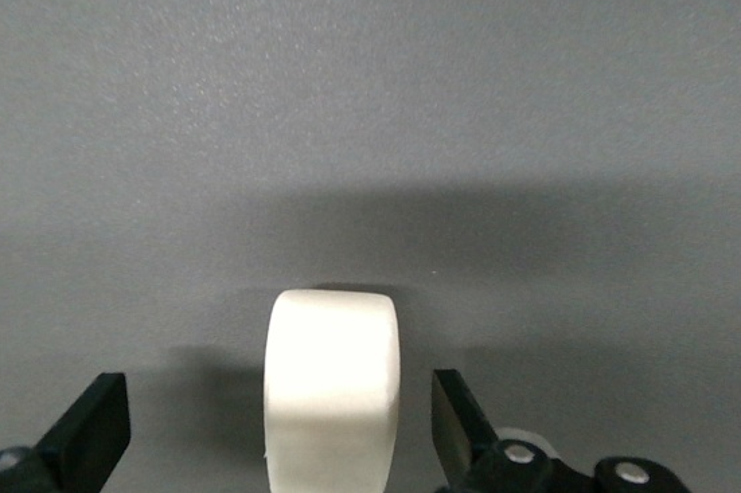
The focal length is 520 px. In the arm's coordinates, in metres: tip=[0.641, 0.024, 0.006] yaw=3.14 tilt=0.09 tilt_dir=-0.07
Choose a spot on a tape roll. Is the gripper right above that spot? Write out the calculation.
Tape roll: pixel (332, 411)
Where the gripper would land: (282, 405)
Error right in the picture ~ 0.018 m
Error up in the picture ~ 0.010 m
Picture right, in the arm's axes = (cos(yaw), sin(yaw)) = (cos(3.14), sin(3.14)) = (-1.000, 0.002)
Picture up, in the arm's axes = (-sin(yaw), cos(yaw)) = (-0.002, -1.000)
Move = error right * picture right + error up * picture up = 0.018 * (-1.000, 0.002) + 0.010 * (-0.002, -1.000) = (-0.018, -0.010) m
Goal = tip + move = (0.641, 0.024) + (-0.018, -0.010) = (0.623, 0.014) m
Length of the move = sqrt((-0.018)**2 + (-0.010)**2) = 0.021 m
Lined up (within 0.02 m)? 0.021 >= 0.02, so no
